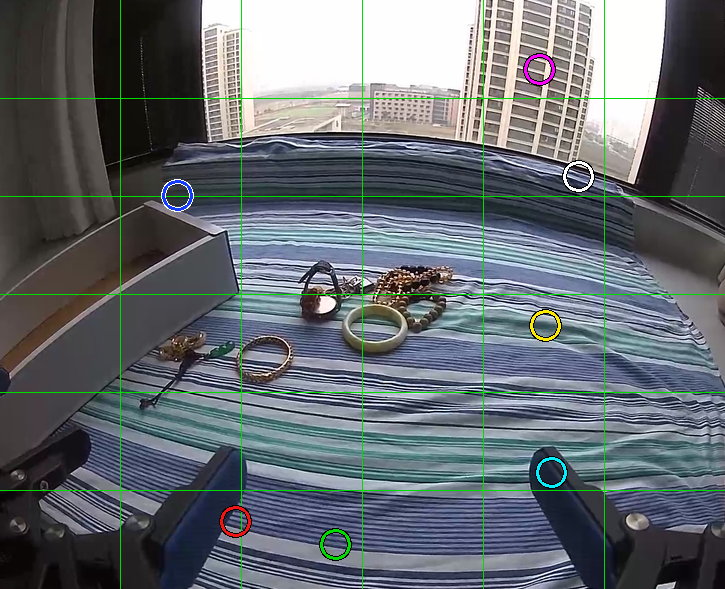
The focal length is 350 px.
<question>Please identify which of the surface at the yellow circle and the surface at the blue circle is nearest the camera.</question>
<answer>surface at the yellow circle</answer>
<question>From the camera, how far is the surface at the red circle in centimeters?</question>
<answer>22.3</answer>
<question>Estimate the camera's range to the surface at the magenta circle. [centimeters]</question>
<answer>65.3</answer>
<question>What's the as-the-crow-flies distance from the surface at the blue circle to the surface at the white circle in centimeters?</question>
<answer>99.0</answer>
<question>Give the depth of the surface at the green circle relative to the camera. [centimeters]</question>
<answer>21.1</answer>
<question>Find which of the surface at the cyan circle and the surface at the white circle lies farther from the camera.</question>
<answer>surface at the white circle</answer>
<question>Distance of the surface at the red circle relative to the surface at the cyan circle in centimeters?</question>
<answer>25.2</answer>
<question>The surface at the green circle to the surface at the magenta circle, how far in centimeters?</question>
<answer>99.9</answer>
